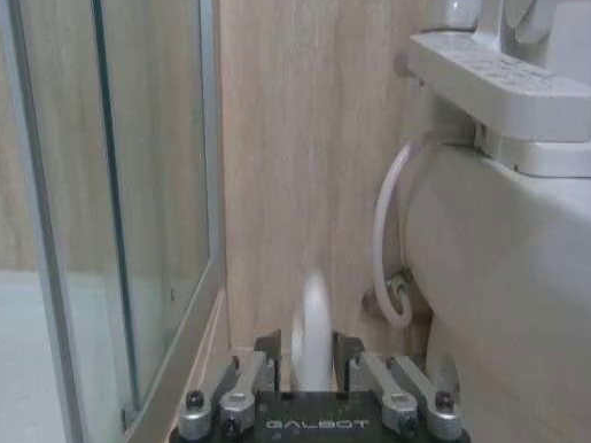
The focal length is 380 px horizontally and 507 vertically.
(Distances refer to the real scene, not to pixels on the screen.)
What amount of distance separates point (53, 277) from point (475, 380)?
1.771 ft

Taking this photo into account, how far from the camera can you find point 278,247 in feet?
2.596

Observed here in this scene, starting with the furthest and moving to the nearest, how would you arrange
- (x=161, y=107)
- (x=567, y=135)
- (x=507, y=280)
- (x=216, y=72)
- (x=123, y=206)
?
1. (x=216, y=72)
2. (x=161, y=107)
3. (x=123, y=206)
4. (x=507, y=280)
5. (x=567, y=135)

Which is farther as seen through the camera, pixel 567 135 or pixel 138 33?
pixel 138 33

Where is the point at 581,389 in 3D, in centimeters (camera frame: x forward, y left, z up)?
(31.1, -24.2, -10.7)

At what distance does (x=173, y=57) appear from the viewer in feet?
1.998

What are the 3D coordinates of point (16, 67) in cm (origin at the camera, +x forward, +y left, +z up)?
(27.7, 20.7, 8.6)

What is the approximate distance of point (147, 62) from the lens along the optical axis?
1.647 ft

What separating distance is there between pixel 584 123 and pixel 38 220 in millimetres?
412

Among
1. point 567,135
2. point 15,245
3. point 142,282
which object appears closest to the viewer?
point 567,135

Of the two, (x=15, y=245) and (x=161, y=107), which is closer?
(x=161, y=107)

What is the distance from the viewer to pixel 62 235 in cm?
32.6

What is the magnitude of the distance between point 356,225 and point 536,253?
1.533 feet

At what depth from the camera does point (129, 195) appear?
44.6 cm

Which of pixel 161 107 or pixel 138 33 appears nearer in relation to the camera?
pixel 138 33

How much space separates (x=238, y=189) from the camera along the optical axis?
766 millimetres

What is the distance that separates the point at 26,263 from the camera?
2.693 feet

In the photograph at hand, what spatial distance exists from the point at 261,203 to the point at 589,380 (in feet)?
1.894

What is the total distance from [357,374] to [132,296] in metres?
0.387

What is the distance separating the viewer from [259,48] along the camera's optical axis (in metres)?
0.721

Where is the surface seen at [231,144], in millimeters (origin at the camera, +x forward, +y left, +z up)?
(753, 129, 117)

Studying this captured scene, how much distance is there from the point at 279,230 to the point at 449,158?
0.377 m

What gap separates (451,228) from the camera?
0.498 m
